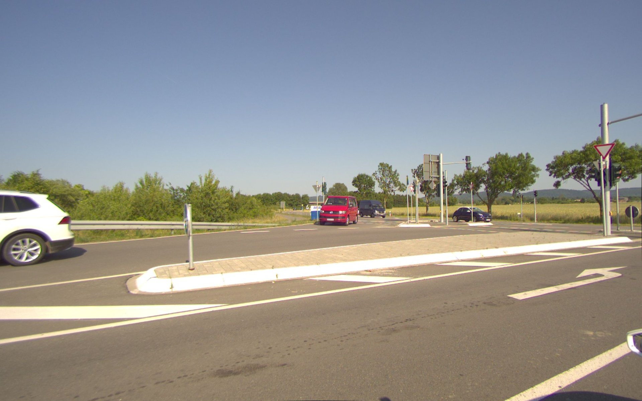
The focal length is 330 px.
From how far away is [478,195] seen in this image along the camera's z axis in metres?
52.5

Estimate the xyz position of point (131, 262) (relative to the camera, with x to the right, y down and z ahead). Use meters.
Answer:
(-4.27, 1.28, 7.34)

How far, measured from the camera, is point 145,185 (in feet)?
114

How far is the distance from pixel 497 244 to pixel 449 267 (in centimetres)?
367

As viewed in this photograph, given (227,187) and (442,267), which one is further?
(227,187)

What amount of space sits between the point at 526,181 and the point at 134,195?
4834cm

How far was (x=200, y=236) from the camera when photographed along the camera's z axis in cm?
1253

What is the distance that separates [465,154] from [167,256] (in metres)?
30.6

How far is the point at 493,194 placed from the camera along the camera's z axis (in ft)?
165

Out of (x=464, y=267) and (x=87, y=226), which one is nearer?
(x=464, y=267)

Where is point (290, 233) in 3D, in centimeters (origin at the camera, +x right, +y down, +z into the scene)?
(-138, 123, 1384)

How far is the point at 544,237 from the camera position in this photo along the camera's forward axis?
11828 mm

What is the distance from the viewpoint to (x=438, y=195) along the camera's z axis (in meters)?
30.2

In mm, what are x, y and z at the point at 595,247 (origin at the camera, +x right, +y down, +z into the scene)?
(8538, 1343, 10330)

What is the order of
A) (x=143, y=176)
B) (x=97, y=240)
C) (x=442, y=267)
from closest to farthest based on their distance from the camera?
(x=442, y=267) → (x=97, y=240) → (x=143, y=176)

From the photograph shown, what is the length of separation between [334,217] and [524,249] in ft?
41.6

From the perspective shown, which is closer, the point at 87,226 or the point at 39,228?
the point at 39,228

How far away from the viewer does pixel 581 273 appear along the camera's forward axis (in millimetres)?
6729

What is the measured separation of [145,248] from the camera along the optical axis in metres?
9.36

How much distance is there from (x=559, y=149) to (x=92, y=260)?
47348 millimetres

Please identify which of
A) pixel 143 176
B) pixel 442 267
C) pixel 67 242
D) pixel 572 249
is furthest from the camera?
pixel 143 176

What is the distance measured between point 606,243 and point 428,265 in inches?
325

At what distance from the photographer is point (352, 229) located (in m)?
16.8
